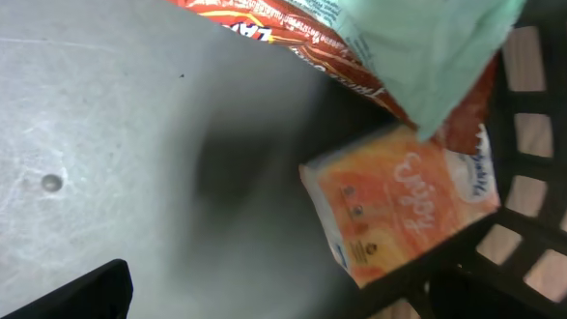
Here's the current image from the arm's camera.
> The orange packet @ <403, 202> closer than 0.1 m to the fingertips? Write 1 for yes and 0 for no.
1
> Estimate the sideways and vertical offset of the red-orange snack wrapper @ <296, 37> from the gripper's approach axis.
right by 0.007 m, up by 0.065 m
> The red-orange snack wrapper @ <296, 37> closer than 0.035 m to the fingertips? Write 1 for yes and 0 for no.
0
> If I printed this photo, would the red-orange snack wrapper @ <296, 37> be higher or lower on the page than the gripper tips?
higher
